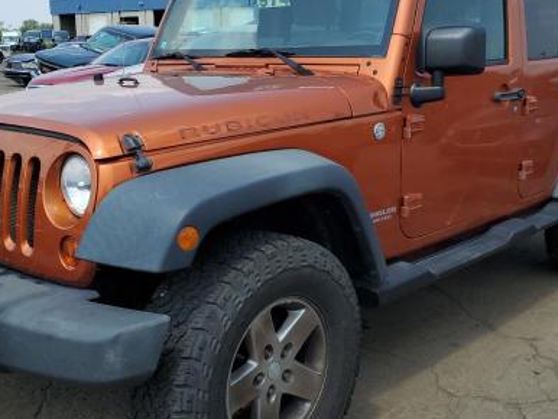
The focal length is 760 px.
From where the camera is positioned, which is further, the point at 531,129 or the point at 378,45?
the point at 531,129

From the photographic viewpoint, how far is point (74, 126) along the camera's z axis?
2.35 metres

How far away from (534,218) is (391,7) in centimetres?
161

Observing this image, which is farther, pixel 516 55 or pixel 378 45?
pixel 516 55

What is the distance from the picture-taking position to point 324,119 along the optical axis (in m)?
2.82

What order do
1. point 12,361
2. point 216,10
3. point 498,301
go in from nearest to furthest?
point 12,361 < point 216,10 < point 498,301

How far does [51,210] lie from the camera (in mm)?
2365

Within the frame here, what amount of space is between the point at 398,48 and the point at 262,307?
1.30m

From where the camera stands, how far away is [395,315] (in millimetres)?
4228

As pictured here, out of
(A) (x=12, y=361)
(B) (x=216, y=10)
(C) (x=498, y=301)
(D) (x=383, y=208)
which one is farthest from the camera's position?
(C) (x=498, y=301)

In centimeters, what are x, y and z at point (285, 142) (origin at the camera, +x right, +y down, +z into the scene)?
(2, -24, 268)

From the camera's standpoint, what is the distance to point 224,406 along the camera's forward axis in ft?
7.59

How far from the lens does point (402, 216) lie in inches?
126

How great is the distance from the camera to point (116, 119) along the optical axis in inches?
94.3

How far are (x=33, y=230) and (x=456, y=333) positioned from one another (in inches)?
94.4

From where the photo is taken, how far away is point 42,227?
93.3 inches

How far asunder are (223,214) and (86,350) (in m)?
0.54

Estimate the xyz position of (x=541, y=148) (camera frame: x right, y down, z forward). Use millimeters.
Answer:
(1423, -334, 4165)

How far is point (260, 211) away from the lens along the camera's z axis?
2664mm

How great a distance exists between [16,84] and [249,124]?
69.9ft

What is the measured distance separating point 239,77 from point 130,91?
0.49m

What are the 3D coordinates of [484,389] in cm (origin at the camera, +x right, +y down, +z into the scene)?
(90, 79, 338)

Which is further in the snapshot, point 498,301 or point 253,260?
point 498,301
